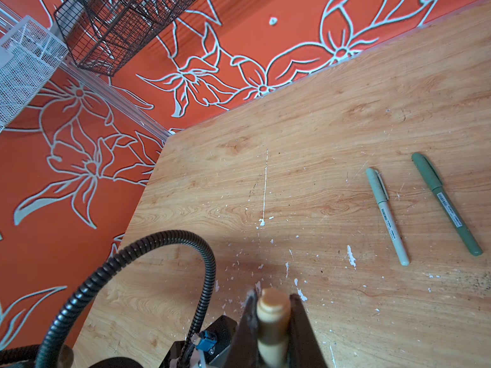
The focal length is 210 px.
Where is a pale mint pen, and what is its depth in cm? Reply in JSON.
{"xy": [375, 178], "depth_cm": 32.0}
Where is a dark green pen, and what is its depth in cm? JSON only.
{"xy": [425, 168], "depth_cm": 29.1}
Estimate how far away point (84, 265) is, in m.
0.648
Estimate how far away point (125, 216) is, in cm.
75.6
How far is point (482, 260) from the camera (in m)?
0.229
